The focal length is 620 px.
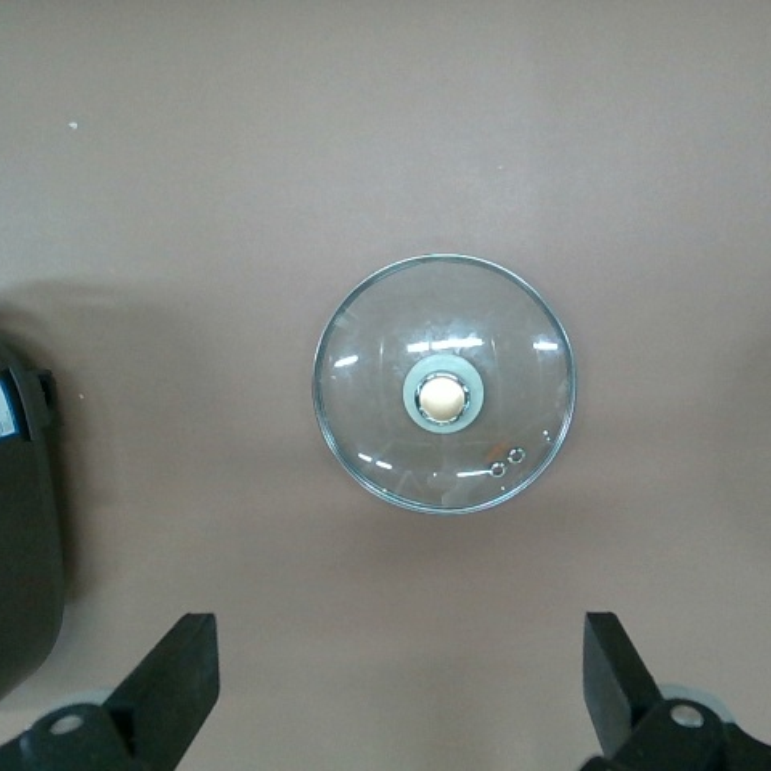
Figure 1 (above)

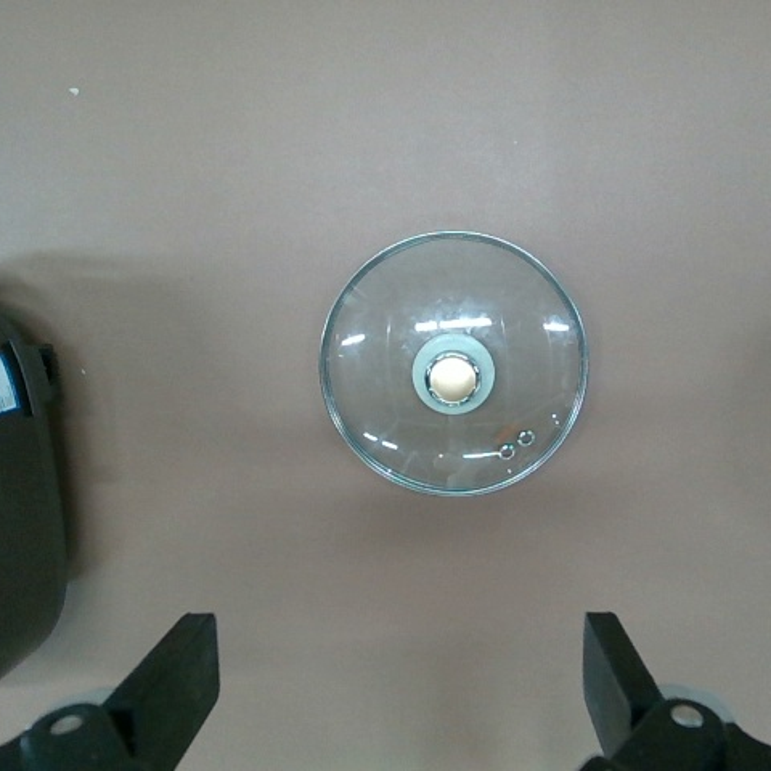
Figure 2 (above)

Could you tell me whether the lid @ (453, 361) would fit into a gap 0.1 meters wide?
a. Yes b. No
b

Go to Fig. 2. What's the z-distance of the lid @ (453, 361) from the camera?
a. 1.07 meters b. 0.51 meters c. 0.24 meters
b

